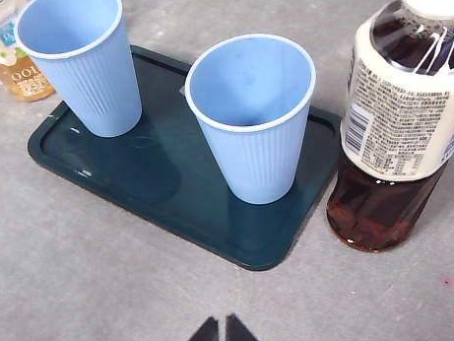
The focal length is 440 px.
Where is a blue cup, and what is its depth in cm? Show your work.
Pixel: (70, 31)
Endpoints: (41, 70), (130, 53)
Size in pixels = √((130 - 41)² + (70 - 53)²) = 91 px
Real size ≈ 7.0 cm
Distance = focal length × real size / size in pixels = 440 × 7.0 / 91 = 33.8 cm
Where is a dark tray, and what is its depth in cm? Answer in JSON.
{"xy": [158, 170], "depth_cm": 39.5}
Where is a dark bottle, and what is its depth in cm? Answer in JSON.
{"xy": [424, 58], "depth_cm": 18.7}
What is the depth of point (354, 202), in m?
0.289
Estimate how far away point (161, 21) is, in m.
0.493
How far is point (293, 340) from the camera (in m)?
0.314
